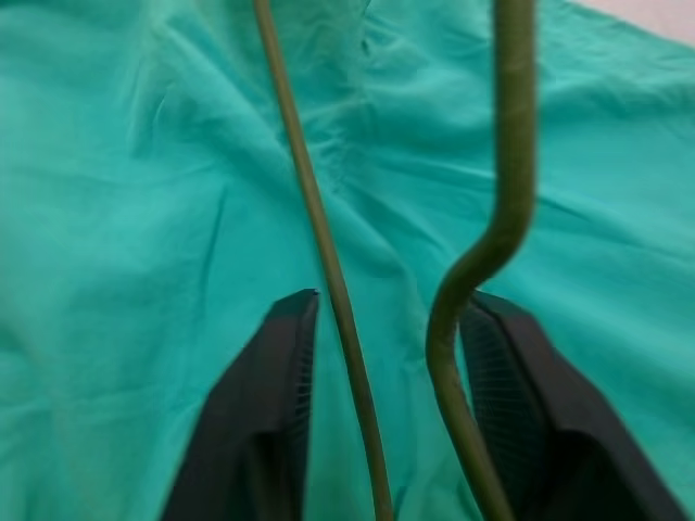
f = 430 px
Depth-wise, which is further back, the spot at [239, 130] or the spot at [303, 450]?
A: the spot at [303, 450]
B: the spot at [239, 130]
B
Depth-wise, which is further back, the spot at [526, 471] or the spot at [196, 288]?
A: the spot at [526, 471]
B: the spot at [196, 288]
B
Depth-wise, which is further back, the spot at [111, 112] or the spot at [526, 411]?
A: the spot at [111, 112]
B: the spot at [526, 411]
A
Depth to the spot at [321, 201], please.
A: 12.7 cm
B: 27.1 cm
A
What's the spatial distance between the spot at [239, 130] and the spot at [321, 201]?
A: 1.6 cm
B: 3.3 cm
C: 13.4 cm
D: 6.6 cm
B
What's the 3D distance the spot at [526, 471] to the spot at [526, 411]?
1.0 cm
